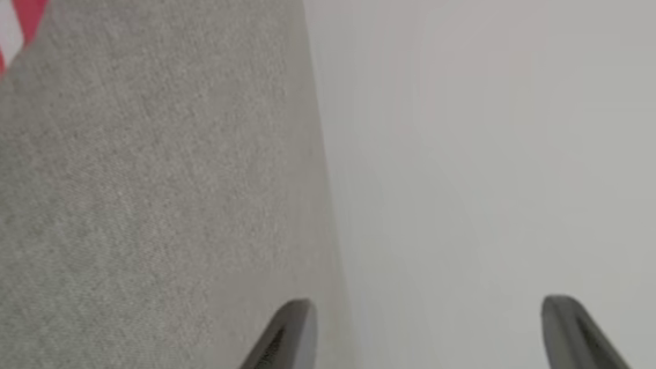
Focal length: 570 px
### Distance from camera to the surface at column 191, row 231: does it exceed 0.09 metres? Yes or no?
Yes

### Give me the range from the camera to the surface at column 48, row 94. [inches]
6.7 inches

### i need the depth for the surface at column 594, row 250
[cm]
56.1 centimetres

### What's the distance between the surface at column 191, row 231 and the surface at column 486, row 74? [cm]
38.5 centimetres

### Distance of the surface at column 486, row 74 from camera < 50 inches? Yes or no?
Yes

